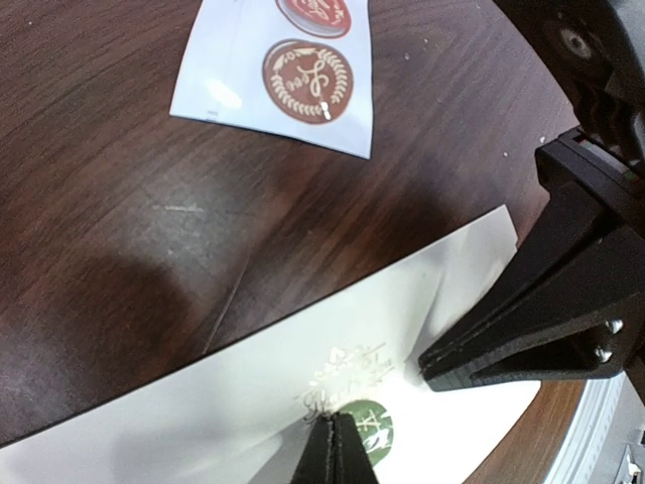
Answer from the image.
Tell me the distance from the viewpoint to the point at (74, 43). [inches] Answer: Around 2.6 in.
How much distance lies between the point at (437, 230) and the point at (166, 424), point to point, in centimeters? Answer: 11.4 cm or so.
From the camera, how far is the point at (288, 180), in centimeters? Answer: Somewhere near 9.9 cm.
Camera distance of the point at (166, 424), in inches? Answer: 3.0 in from the camera.
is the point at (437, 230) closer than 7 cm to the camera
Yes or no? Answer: no
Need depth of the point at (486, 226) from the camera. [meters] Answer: That's 0.143 m.
